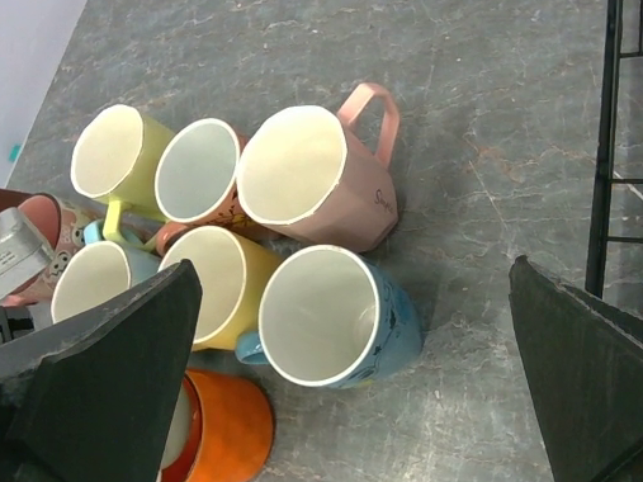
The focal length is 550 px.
[request] From the wrist camera view, how far is the yellow cup near (124, 140) from the fingertips?
A: 0.183 m
B: 0.356 m
C: 0.692 m
[reply] B
[request] How far across, left or right, is the orange cup near (232, 424) from the jaws?
A: right: 0.085 m
B: left: 0.085 m
[reply] B
[request] Give the along-axis distance from the fingertip plane to the orange cup near (232, 424).
A: 0.043 m
B: 0.077 m
[reply] A
